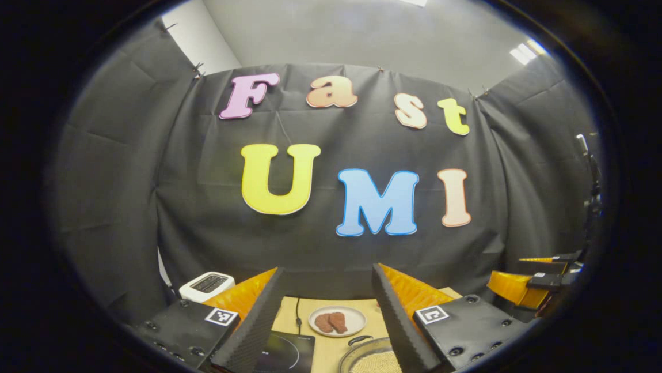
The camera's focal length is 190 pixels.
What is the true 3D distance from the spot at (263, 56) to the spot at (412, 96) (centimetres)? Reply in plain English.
I get 179.2 centimetres.
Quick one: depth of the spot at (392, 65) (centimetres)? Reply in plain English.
About 150.0 centimetres from the camera.
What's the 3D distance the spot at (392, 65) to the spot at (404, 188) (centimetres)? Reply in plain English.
170.6 centimetres
